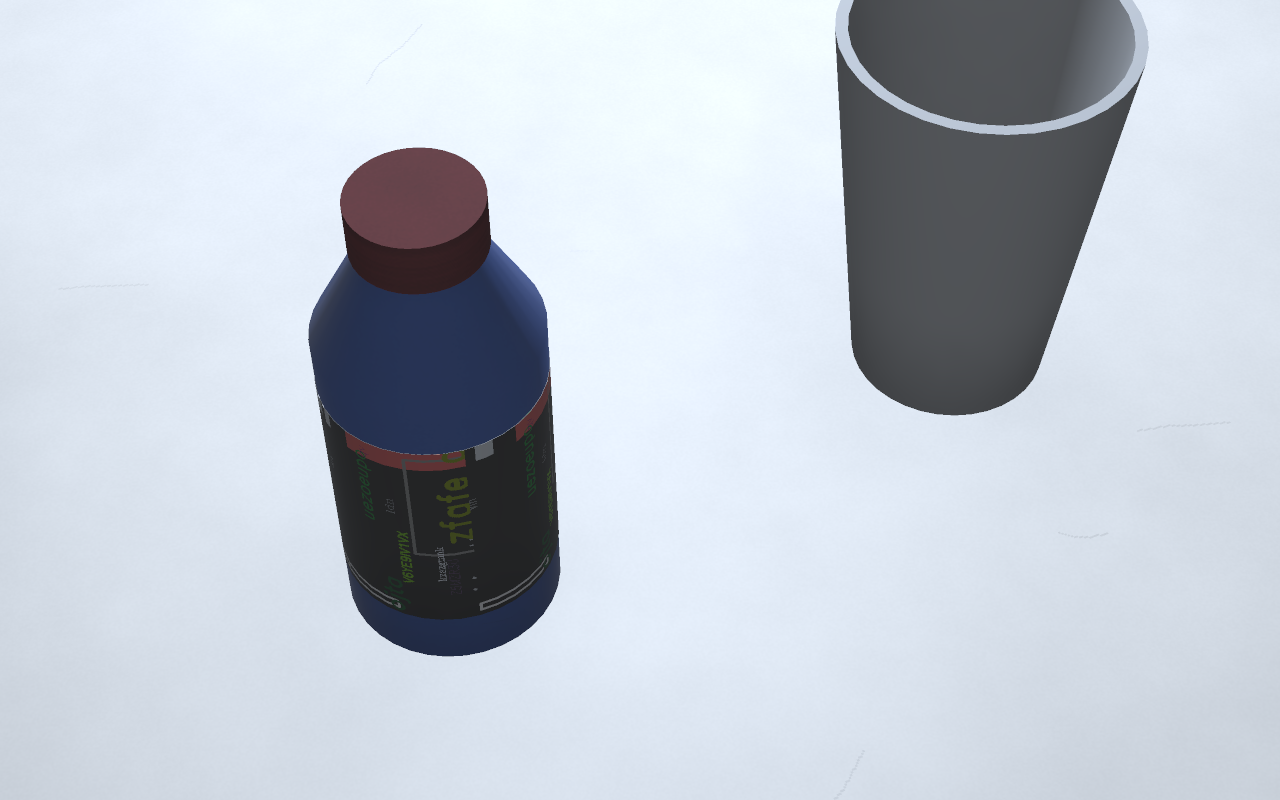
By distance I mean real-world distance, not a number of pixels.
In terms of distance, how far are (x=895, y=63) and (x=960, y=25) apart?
0.019m

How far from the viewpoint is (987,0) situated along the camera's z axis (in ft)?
1.802

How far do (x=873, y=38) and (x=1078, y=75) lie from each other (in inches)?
2.03

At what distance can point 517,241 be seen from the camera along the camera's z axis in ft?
2.046

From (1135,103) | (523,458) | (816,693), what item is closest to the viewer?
(523,458)

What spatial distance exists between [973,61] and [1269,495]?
132 mm

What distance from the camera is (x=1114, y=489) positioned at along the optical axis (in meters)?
0.563

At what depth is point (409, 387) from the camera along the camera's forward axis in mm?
463

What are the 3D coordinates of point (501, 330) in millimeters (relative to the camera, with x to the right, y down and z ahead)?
(-29, -15, 467)

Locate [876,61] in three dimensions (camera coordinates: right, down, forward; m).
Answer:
(0.058, -0.083, 0.549)

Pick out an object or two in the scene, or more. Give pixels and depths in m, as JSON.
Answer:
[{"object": "cup", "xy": [972, 194], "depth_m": 0.510}]

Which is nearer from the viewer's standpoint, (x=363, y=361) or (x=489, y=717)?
(x=363, y=361)

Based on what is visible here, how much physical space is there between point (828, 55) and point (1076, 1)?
0.147 m

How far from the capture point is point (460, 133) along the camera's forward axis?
25.73 inches

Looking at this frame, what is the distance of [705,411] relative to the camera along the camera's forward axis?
58.1 centimetres

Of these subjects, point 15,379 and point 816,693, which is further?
point 15,379

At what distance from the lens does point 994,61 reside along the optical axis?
0.560 m

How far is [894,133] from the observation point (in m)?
0.506
